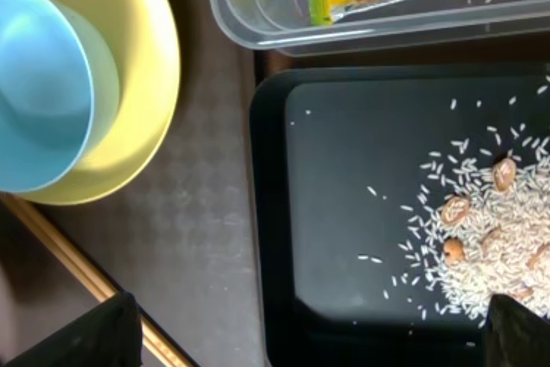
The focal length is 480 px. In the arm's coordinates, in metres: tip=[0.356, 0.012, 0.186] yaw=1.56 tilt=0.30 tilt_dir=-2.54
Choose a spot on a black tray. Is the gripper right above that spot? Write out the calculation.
Black tray: pixel (348, 125)
Spot straight below the gripper: (365, 160)
Offset right in the picture ≈ -0.011 m
Offset up in the picture ≈ 0.020 m
Picture right, in the arm's axes = (cos(yaw), sin(yaw)) = (cos(1.56), sin(1.56)) = (0.011, 1.000)
Picture up, in the arm's axes = (-sin(yaw), cos(yaw)) = (-1.000, 0.011)
Move = offset right × picture right + offset up × picture up = -0.011 × (0.011, 1.000) + 0.020 × (-1.000, 0.011) = (-0.020, -0.011) m
Goal = tip + move = (0.356, 0.012) + (-0.020, -0.011) = (0.336, 0.001) m
Length of the move = √((-0.020)² + (-0.011)²) = 0.023 m
Lined up (within 0.02 m)? 0.023 ≥ 0.02, so no
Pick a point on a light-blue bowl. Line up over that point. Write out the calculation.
Light-blue bowl: pixel (12, 75)
Spot straight below the gripper: (365, 160)
Offset right in the picture ≈ -0.231 m
Offset up in the picture ≈ 0.049 m
Picture right, in the arm's axes = (cos(yaw), sin(yaw)) = (cos(1.56), sin(1.56)) = (0.011, 1.000)
Picture up, in the arm's axes = (-sin(yaw), cos(yaw)) = (-1.000, 0.011)
Move = offset right × picture right + offset up × picture up = -0.231 × (0.011, 1.000) + 0.049 × (-1.000, 0.011) = (-0.052, -0.230) m
Goal = tip + move = (0.356, 0.012) + (-0.052, -0.230) = (0.304, -0.218) m
Length of the move = √((-0.052)² + (-0.230)²) = 0.236 m
Already lined up (within 0.02 m)? 0.236 ≥ 0.02, so no
